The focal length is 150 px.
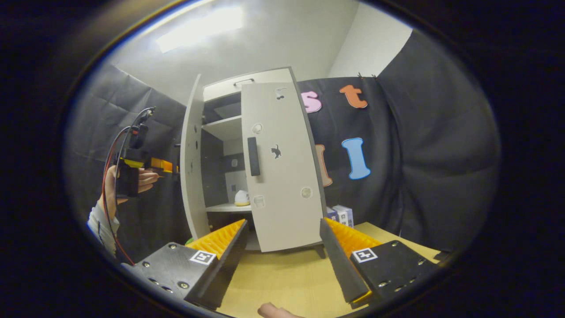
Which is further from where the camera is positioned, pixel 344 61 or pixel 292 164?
pixel 344 61

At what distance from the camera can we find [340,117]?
92.5 cm

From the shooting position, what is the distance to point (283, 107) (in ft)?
1.802

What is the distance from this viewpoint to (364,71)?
41.24 inches

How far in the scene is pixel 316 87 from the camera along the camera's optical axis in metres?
1.002

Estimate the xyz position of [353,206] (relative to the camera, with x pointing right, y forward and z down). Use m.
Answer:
(0.481, 0.833, 0.345)

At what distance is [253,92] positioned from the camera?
54.2 centimetres

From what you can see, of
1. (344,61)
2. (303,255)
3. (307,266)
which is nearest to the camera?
(307,266)

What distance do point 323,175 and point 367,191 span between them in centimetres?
35.6

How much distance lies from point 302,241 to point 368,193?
657 mm

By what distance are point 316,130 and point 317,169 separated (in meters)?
0.528

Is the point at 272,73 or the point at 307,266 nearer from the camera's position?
the point at 307,266

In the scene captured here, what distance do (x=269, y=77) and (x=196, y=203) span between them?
2.492 ft

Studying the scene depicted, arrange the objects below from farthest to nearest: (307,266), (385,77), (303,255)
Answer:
(385,77)
(303,255)
(307,266)

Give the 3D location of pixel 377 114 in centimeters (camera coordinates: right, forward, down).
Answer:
(74.7, 87.6, -43.1)

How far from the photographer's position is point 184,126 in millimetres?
425

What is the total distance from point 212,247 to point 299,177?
43.8 centimetres

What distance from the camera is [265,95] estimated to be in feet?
1.822

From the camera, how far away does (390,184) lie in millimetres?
822

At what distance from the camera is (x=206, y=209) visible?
0.514 metres

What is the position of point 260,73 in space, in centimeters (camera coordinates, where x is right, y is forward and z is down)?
(-12.8, 63.8, -55.8)

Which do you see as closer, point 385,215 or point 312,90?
point 385,215

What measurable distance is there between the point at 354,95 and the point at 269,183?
103.2 centimetres
